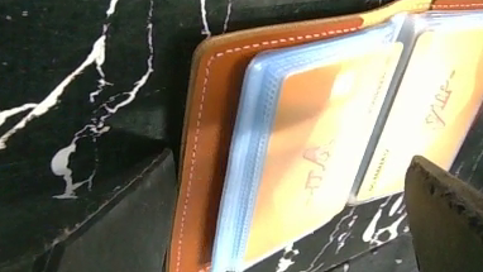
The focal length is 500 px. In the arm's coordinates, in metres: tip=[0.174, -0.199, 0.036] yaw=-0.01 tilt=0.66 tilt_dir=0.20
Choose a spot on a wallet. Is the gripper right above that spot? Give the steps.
Wallet: pixel (291, 98)
Where the gripper would land: (275, 148)
Gap right in the picture ~ 0.006 m
Gap up in the picture ~ 0.018 m
Picture right, in the arm's axes = (cos(yaw), sin(yaw)) = (cos(-0.01), sin(-0.01)) = (1.000, -0.010)
Picture up, in the arm's axes = (-sin(yaw), cos(yaw)) = (0.010, 1.000)
Move = gap right * picture right + gap up * picture up = 0.006 * (1.000, -0.010) + 0.018 * (0.010, 1.000) = (0.006, 0.018) m
Goal = tip + move = (0.174, -0.199) + (0.006, 0.018) = (0.180, -0.181) m
Length of the move = sqrt(0.006**2 + 0.018**2) = 0.019 m
Lined up (within 0.02 m)? 0.019 < 0.02, so yes
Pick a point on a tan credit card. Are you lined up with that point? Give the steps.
Tan credit card: pixel (453, 63)
Where the gripper would land: (275, 148)
Gap right in the picture ~ 0.082 m
Gap up in the picture ~ -0.004 m
Picture right, in the arm's axes = (cos(yaw), sin(yaw)) = (cos(-0.01), sin(-0.01)) = (1.000, -0.010)
Picture up, in the arm's axes = (-sin(yaw), cos(yaw)) = (0.010, 1.000)
Move = gap right * picture right + gap up * picture up = 0.082 * (1.000, -0.010) + (-0.004) * (0.010, 1.000) = (0.082, -0.005) m
Goal = tip + move = (0.174, -0.199) + (0.082, -0.005) = (0.256, -0.204) m
Length of the move = sqrt(0.082**2 + (-0.005)**2) = 0.082 m
Lined up (within 0.02 m)? 0.082 >= 0.02, so no
